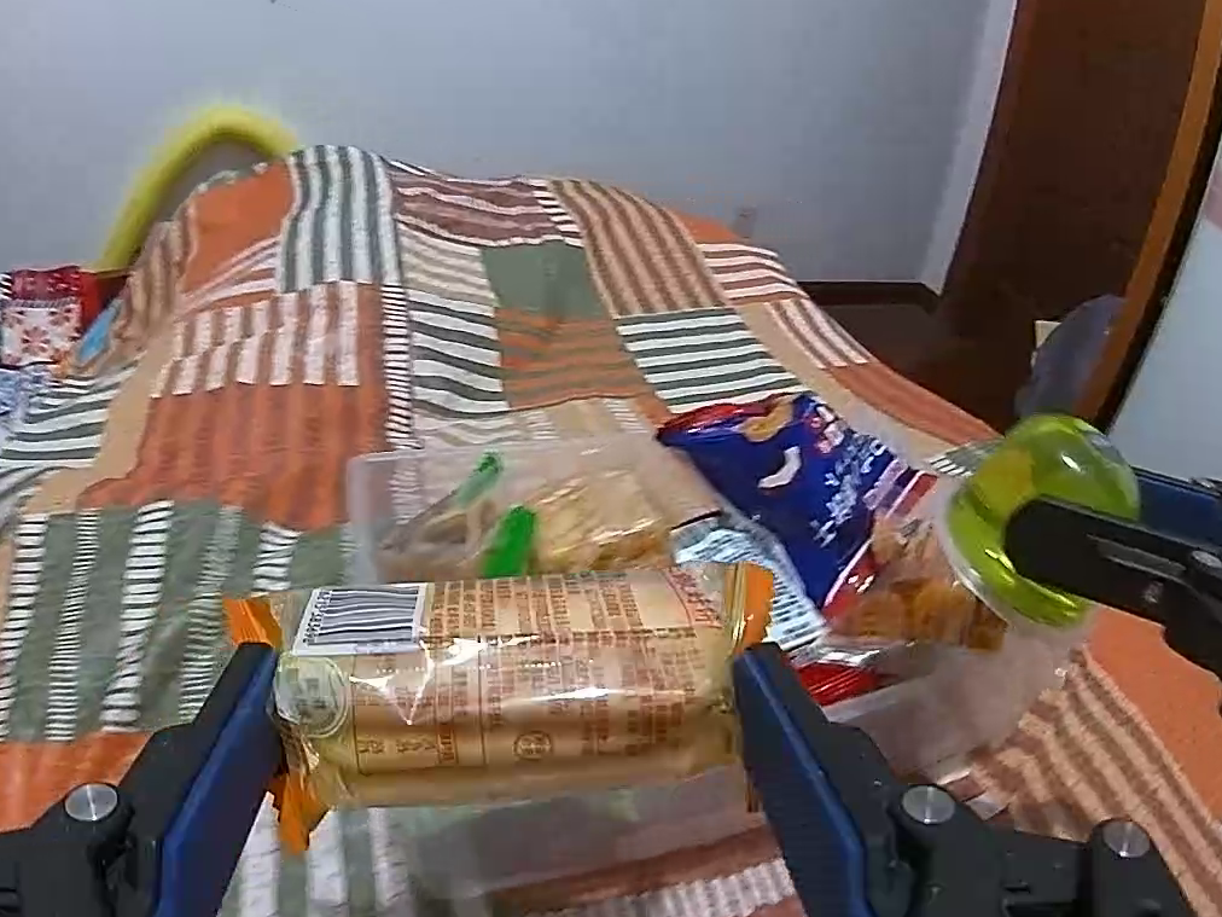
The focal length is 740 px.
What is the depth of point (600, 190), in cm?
80.9
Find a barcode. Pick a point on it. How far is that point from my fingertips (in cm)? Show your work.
Where the fingertips would meet: at (513, 655), depth ≈ 13.1 cm
Barcode: at (341, 616), depth ≈ 11.5 cm
Forward = object depth - fingertip depth = 11.5 - 13.1 = -1.6 cm
Right of the fingertips ≈ -2.8 cm
Down from the fingertips ≈ -1.0 cm
Distance = √(forward² + right² + down²) = √((-1.6)² + (-2.8)² + (-1.0)²) = 3.4 cm
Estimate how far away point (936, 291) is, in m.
2.149
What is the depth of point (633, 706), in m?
0.106
